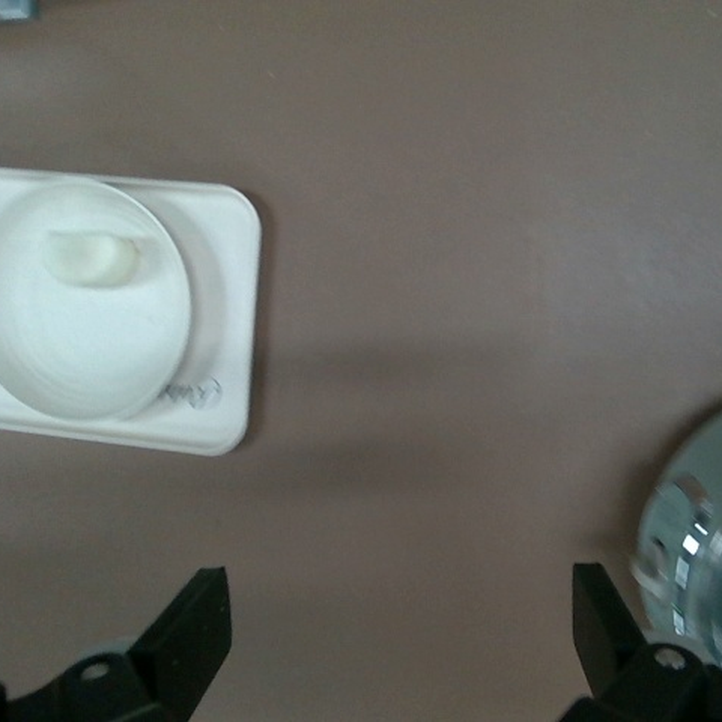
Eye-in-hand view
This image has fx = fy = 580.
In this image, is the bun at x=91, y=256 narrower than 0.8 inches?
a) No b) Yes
a) No
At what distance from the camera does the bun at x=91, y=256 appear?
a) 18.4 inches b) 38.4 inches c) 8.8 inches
a) 18.4 inches
